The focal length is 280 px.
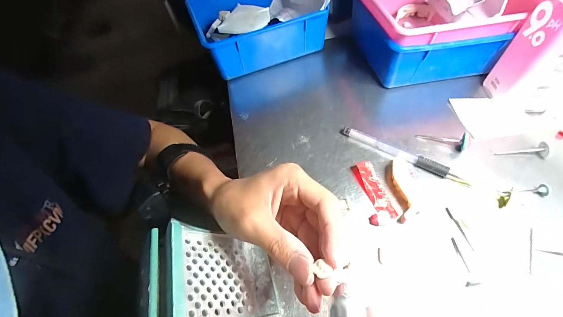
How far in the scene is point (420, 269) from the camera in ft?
0.765

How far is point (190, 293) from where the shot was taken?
189 millimetres

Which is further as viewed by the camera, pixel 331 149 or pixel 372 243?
pixel 331 149

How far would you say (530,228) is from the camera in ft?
0.799

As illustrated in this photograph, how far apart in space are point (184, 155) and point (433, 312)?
277 mm

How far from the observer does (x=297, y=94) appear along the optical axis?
15.02 inches

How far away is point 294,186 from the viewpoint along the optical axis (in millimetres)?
203

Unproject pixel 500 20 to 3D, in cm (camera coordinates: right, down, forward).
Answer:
(23.6, -14.8, 30.2)

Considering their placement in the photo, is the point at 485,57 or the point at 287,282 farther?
the point at 485,57

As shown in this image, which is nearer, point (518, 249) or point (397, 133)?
point (518, 249)

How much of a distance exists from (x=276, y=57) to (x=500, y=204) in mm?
313

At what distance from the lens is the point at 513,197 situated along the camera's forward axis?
0.852ft

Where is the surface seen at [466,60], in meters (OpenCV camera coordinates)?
(0.226, -0.119, 0.343)

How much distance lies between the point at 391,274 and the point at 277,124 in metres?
0.202

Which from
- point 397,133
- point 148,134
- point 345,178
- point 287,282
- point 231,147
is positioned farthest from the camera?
point 231,147

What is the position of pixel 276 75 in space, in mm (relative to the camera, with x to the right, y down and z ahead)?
(-7, -120, 405)

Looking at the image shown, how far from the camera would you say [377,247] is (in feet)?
0.796

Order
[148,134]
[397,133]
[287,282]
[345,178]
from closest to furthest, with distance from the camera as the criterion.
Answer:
[287,282], [345,178], [397,133], [148,134]

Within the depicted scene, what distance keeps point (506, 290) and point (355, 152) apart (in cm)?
17.1

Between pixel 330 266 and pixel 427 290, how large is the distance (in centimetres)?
11.2

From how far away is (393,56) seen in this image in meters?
0.317

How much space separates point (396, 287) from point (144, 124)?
35.1 centimetres

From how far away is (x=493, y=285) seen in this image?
0.222 meters
